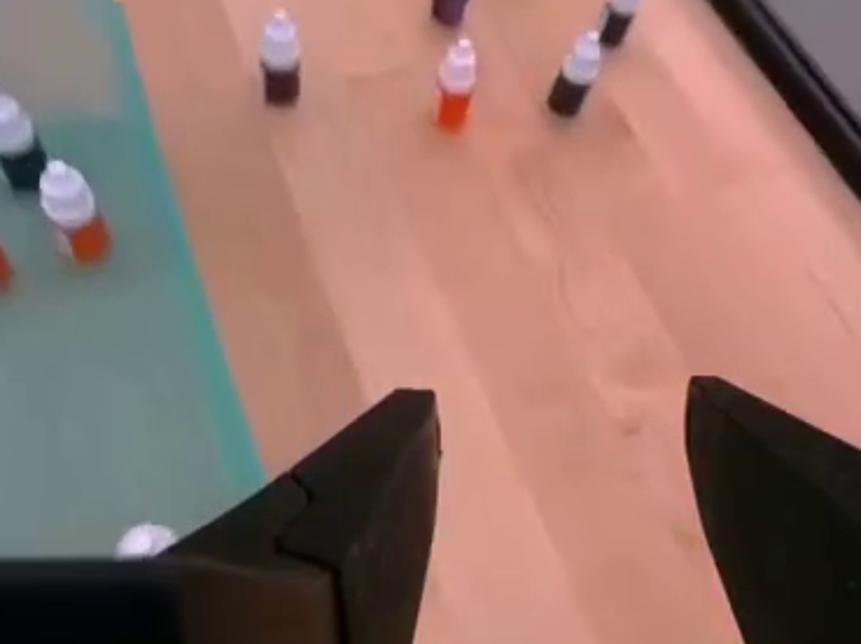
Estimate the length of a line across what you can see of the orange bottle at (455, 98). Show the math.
True size ≈ 4.6 cm
Endpoints: (453, 131), (459, 41)
Apparent size = √((459 − 453)² + (131 − 41)²) = 90 px
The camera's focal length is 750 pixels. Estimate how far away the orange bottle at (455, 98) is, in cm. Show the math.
Depth = focal length × true size / apparent size = 750 × 4.6 / 90 = 38.3 cm
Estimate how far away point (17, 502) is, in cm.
25.0
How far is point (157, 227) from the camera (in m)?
0.318
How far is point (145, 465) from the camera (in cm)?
26.6
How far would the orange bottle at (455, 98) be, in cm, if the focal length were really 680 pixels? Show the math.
Depth = focal length × true size / apparent size = 680 × 4.6 / 90 = 34.8 cm
